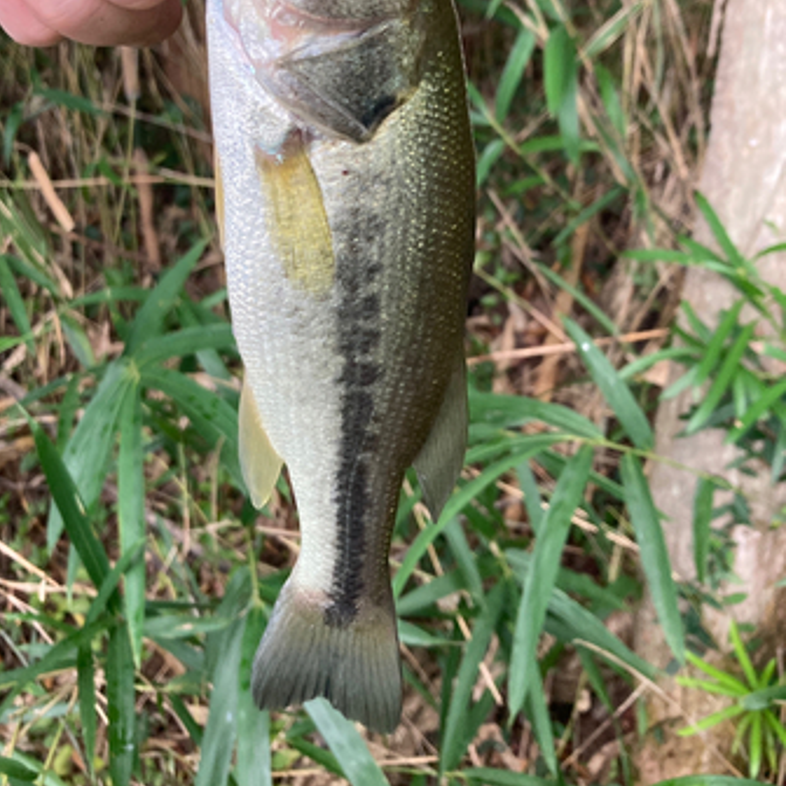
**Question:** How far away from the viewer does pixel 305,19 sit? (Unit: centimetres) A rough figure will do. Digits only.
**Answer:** 25

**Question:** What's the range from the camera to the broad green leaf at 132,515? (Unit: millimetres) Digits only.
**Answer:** 341

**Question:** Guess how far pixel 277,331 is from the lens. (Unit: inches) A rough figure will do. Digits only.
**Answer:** 10

